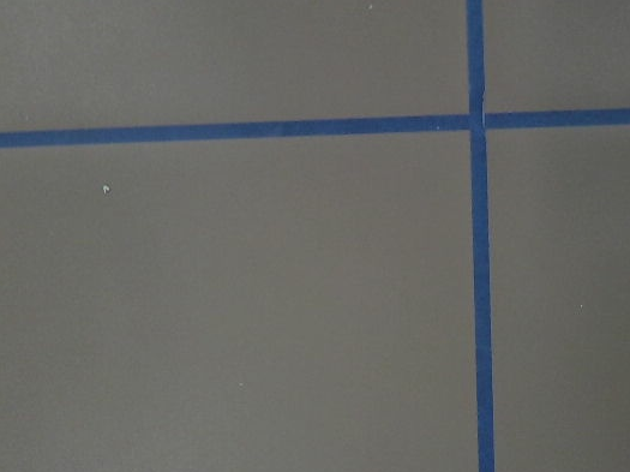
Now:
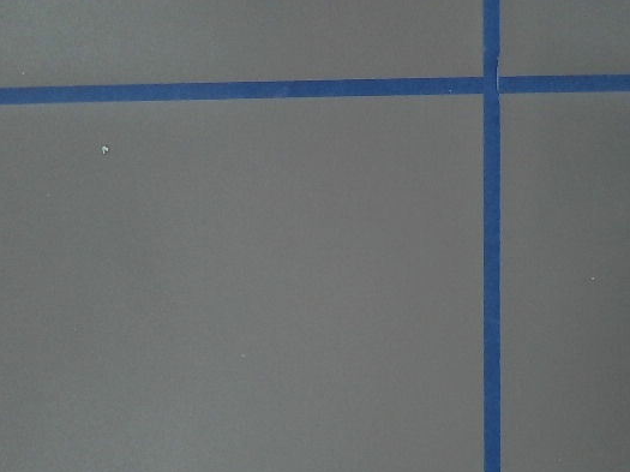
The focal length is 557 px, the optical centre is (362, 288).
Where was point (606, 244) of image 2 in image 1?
[593, 273]
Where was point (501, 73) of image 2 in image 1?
[486, 111]
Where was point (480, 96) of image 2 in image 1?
[467, 133]
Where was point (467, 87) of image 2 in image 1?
[454, 124]
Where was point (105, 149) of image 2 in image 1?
[105, 187]
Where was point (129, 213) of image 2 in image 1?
[128, 250]
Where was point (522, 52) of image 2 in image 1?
[507, 89]
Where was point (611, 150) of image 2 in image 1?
[595, 182]
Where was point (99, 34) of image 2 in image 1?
[98, 79]
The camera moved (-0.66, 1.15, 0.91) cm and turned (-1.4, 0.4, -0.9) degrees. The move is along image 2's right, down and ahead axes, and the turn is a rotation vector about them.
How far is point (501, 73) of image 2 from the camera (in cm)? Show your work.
Match in image 1: (486, 111)
Lens distortion: small
Corrected for the turn = (486, 111) rotated by (1.4, -0.4, 0.9) degrees = (486, 98)
Shift in y = 98 − 73 = 25 px
Pixels from centre = 98 − 288 = -190 px
Depth = (focal length × move down − pixels from centre × move ahead) / shift = (557 × 1.15 − (-190) × 0.91) / 25 = (640.55 − (-172.9)) / 25 = 813.45 / 25 = 32.5 cm
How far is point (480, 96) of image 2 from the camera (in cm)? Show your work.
Match in image 1: (467, 133)
Lens distortion: small
Corrected for the turn = (467, 133) rotated by (1.4, -0.4, 0.9) degrees = (466, 120)
Shift in y = 120 − 96 = 24 px
Pixels from centre = 120 − 288 = -168 px
Depth = (focal length × move down − pixels from centre × move ahead) / shift = (557 × 1.15 − (-168) × 0.91) / 24 = (640.55 − (-152.88)) / 24 = 793.43 / 24 = 33.1 cm
